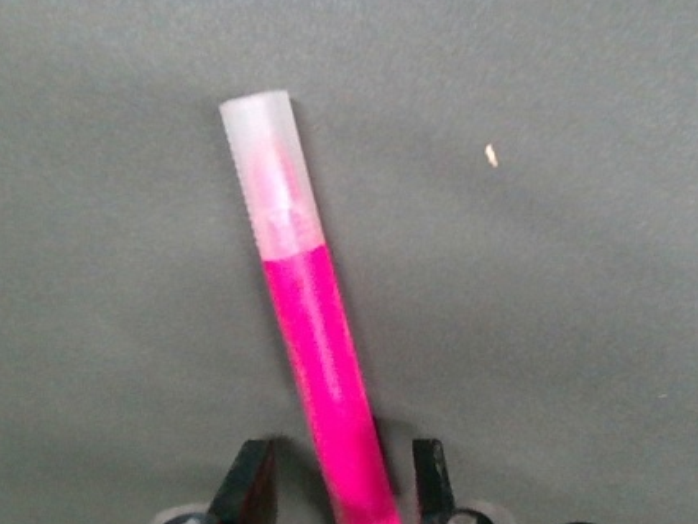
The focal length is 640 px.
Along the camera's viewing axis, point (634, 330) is 6 in out.
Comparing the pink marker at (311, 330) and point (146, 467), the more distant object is point (146, 467).
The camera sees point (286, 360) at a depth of 7 in.
